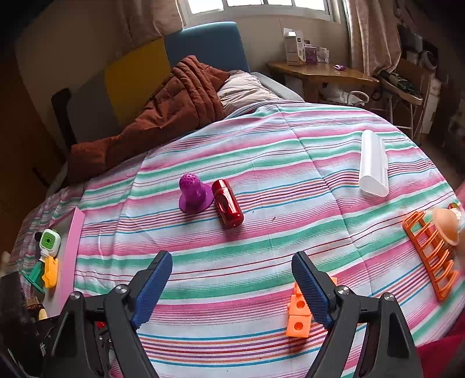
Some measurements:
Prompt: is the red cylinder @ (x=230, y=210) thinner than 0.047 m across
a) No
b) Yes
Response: b)

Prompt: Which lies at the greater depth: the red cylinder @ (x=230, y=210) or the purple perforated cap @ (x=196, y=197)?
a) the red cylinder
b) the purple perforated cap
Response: b)

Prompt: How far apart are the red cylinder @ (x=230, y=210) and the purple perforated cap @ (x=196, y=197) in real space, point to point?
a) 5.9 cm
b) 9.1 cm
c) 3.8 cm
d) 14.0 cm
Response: a)

